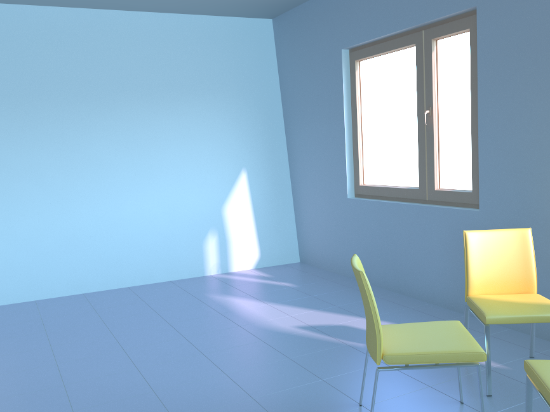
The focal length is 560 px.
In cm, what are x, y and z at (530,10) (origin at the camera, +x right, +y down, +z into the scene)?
(141, -108, 313)

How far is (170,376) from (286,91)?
346 cm

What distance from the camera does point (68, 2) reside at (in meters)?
4.80

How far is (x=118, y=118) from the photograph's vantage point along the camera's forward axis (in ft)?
16.6

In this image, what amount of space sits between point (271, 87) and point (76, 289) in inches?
107

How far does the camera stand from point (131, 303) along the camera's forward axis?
454cm

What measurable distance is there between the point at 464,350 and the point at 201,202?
3.57m

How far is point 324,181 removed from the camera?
17.1ft

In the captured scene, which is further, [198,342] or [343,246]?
[343,246]

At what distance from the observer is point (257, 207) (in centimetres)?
561

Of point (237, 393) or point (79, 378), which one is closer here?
point (237, 393)

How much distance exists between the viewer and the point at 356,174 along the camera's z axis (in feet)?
15.9

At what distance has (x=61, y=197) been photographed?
481cm

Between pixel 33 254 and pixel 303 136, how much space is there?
8.73 feet

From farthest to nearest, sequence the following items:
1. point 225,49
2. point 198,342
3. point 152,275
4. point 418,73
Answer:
point 225,49
point 152,275
point 418,73
point 198,342

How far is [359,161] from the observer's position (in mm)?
4799

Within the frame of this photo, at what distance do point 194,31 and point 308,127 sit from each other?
1.44 metres

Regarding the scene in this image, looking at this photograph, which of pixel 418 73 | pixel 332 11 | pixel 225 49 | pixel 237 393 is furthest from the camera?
pixel 225 49

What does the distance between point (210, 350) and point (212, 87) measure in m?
2.94

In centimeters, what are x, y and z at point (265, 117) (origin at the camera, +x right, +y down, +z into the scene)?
(-10, -90, 572)

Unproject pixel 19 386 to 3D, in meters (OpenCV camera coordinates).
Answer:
(-1.35, 0.96, 2.97)

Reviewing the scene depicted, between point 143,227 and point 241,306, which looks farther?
point 143,227

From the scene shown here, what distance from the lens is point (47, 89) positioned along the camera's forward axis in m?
4.81
